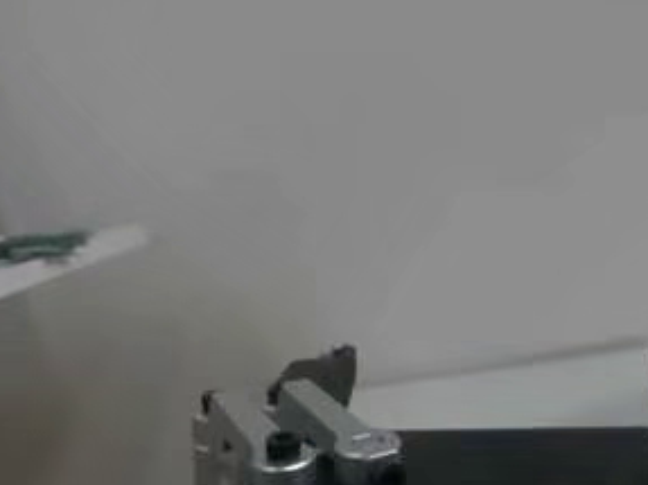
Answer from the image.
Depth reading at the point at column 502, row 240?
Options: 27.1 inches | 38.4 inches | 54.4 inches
27.1 inches
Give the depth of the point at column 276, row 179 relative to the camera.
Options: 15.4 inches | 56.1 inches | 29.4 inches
29.4 inches
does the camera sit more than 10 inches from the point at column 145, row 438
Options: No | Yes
Yes
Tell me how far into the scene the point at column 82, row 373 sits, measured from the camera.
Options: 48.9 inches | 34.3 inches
34.3 inches
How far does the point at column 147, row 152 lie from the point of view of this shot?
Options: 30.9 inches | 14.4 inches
30.9 inches
